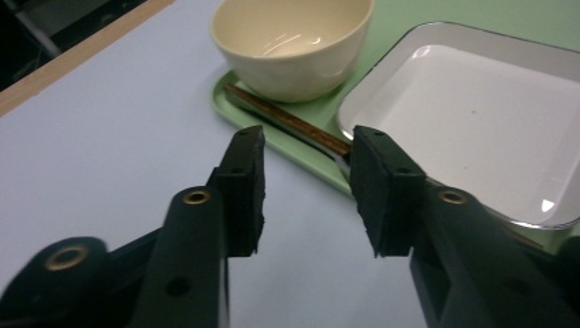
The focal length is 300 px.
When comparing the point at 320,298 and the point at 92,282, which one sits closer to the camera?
the point at 92,282

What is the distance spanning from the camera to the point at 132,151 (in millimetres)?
255

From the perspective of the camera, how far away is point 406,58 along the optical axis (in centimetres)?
26.7

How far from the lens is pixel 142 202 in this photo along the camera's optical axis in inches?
8.70

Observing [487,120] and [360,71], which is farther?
[360,71]

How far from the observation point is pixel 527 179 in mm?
184

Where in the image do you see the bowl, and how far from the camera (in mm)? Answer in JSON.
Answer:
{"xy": [294, 41], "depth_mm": 282}

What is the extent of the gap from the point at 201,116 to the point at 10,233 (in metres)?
0.171

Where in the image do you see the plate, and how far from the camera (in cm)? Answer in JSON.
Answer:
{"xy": [472, 116], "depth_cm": 21.7}

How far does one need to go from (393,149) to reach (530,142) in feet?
0.548

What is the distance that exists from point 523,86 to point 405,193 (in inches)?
8.62

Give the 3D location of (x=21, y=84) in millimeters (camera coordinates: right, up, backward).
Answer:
(-357, 107, -391)

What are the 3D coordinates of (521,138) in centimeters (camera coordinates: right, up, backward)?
(15.8, 1.7, -20.1)

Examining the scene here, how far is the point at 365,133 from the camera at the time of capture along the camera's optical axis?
0.103 metres

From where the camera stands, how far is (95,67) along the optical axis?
0.345 metres

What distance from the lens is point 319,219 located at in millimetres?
193

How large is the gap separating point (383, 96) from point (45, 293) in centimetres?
24.0

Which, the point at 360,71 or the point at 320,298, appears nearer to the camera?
the point at 320,298

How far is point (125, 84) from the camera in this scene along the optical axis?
0.316m
